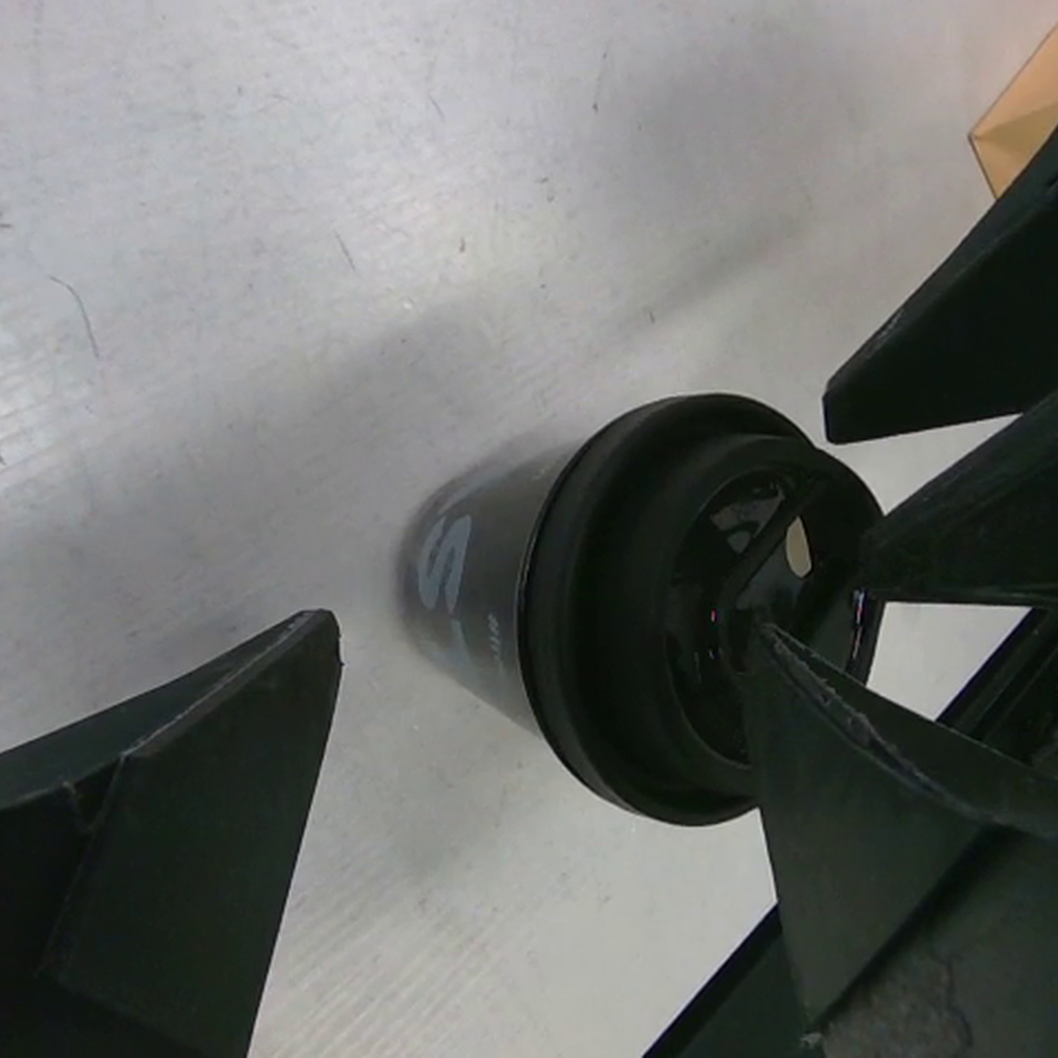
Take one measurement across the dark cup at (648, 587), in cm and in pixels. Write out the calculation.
Actual size ≈ 8.2 cm
Edge pixels: (533, 730), (786, 419)
Size in the image = √((786 - 533)² + (730 - 419)²) = 401 px
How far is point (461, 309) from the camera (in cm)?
25.3
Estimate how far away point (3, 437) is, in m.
0.192
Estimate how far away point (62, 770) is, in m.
0.081
